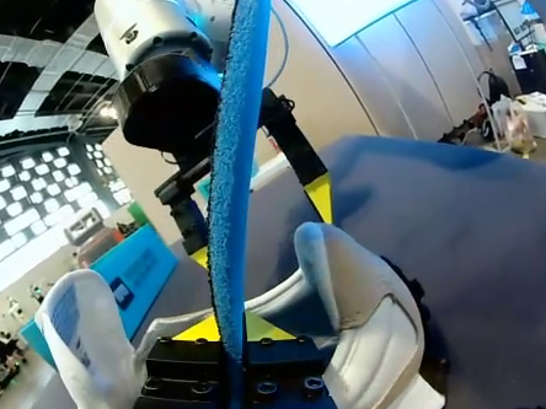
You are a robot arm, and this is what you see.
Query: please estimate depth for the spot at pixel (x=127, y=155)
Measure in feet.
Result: 7.7 ft.
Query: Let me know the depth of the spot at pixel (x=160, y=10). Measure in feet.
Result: 0.6 ft.
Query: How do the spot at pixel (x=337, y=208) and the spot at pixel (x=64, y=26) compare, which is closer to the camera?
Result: The spot at pixel (x=337, y=208).
